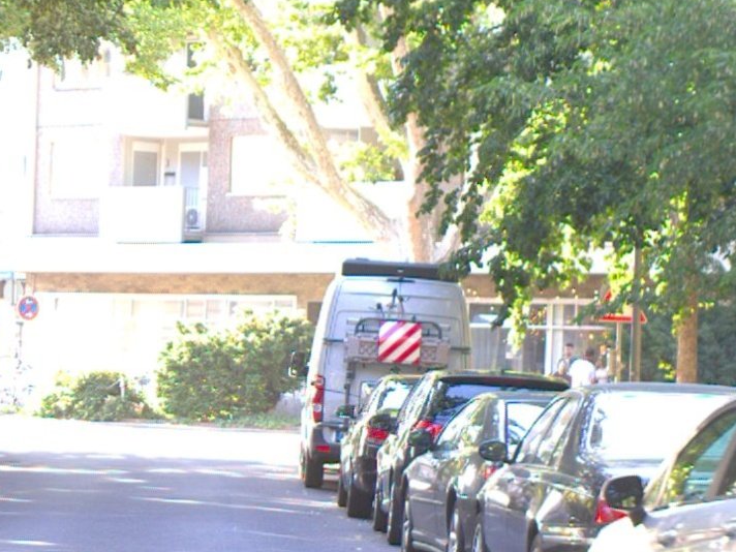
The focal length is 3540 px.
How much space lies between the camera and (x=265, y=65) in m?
73.6

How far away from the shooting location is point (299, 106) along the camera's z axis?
7331 cm

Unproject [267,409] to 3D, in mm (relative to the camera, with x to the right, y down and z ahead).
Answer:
(-2122, 2797, 74782)

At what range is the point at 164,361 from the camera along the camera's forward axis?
79222 millimetres

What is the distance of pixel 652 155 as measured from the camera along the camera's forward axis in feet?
94.7

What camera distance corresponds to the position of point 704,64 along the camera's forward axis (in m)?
29.3

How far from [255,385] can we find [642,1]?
131 ft

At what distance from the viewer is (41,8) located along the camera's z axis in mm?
49123

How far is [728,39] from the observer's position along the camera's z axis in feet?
95.9

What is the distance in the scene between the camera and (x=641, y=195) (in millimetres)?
35536

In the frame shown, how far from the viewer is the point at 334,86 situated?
70990 mm

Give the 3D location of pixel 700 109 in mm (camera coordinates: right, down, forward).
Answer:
(2680, -1334, 28945)

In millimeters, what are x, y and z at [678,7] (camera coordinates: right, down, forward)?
(2654, -2283, 30770)
